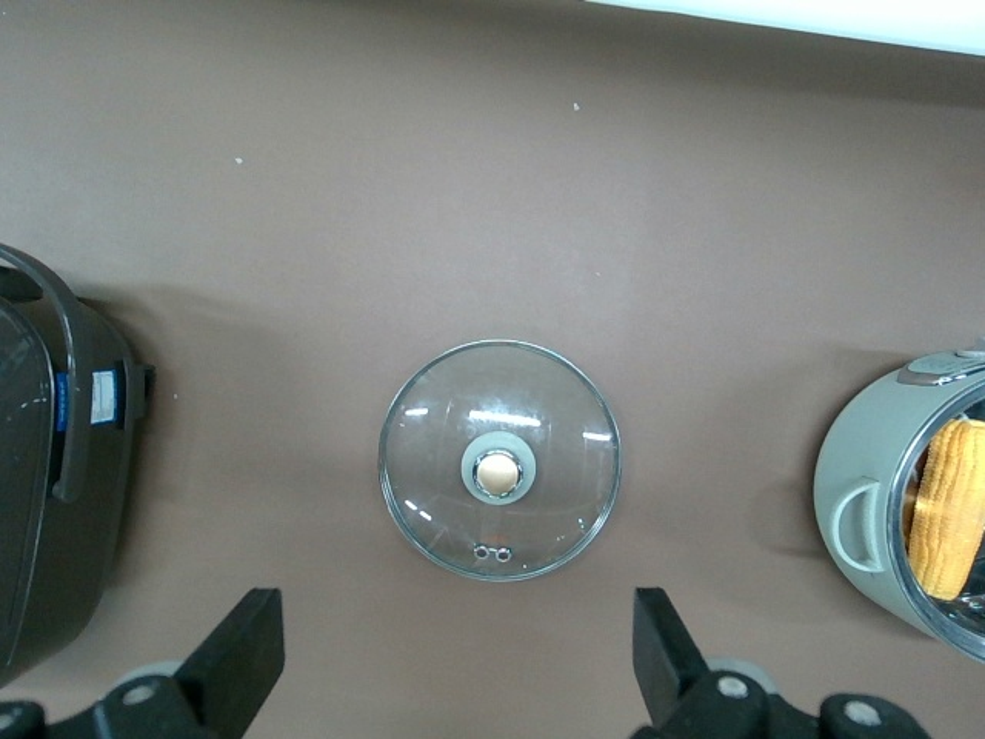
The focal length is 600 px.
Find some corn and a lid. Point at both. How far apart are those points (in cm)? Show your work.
Corn: at (947, 508), depth ≈ 50.8 cm
Lid: at (437, 462), depth ≈ 59.5 cm
Difference in the image plane ≈ 44.7 cm
Depth difference = 59.5 - 50.8 = 8.7 cm
Total distance = √(difference in the image plane² + depth difference²) = √(44.7² + 8.7²) = 45.5 cm
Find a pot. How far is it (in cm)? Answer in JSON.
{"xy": [862, 516], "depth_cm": 49.1}
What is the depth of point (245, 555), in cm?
60.8
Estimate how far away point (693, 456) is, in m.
0.589
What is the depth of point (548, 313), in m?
0.585
